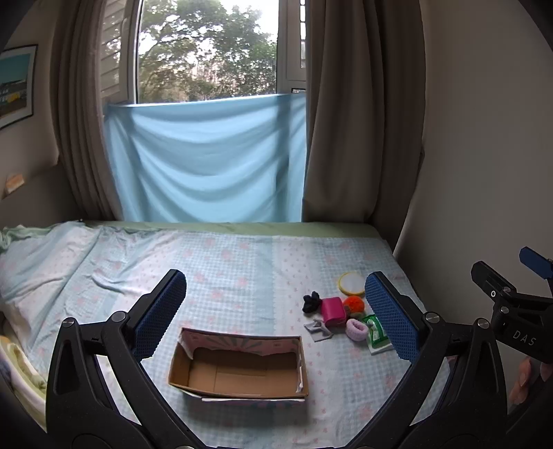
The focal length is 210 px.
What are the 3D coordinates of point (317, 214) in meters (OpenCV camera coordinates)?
(0.207, 0.014, 1.084)

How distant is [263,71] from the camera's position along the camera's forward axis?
0.930 m

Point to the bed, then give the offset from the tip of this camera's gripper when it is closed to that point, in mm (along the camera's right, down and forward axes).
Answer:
(242,263), offset (-136, 170, 690)

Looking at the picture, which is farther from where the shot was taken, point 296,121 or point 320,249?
point 296,121

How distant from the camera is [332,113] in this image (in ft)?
2.639

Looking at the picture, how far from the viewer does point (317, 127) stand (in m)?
0.848

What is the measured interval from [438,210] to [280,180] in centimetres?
84.8

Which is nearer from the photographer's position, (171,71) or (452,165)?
(452,165)

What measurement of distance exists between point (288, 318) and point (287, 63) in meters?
1.120

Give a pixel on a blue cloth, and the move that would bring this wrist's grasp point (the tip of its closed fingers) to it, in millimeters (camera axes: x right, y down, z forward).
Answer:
[207, 158], offset (-384, -329, 986)

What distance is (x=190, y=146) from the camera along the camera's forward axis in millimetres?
1074

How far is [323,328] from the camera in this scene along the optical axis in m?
0.557

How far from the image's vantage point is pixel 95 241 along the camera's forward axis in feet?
2.805

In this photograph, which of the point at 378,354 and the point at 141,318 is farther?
the point at 378,354

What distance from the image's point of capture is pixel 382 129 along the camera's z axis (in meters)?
0.824

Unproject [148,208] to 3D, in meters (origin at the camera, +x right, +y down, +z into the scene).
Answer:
(-0.873, -0.021, 1.264)

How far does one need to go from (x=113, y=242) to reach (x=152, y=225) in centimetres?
25.0

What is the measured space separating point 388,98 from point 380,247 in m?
0.681

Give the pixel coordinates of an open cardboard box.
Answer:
(239, 366)

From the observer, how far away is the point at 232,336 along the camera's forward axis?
465 mm
